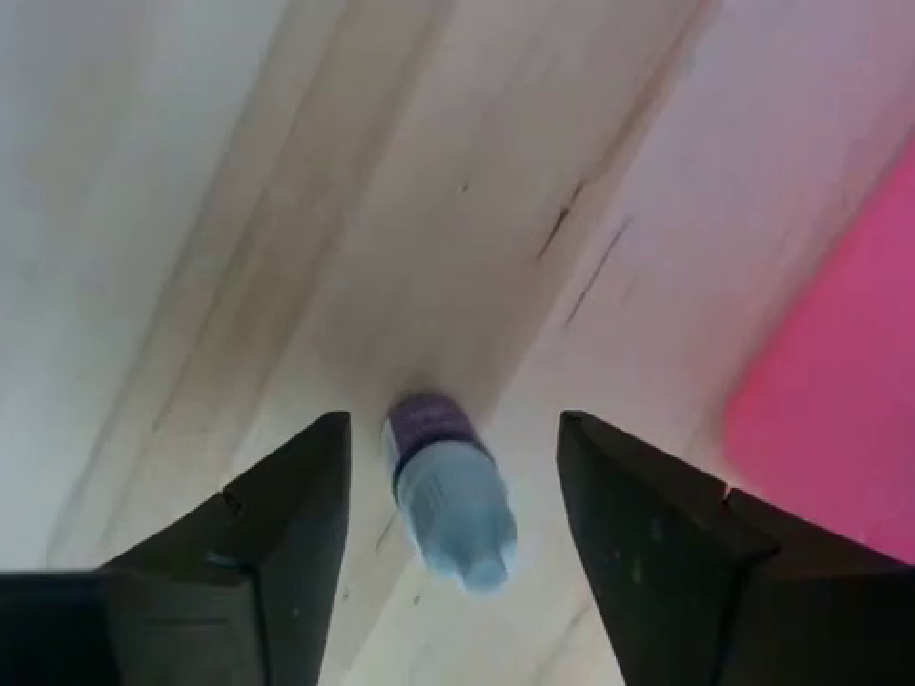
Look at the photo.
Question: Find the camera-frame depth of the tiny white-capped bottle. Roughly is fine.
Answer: Maybe 0.10 m.

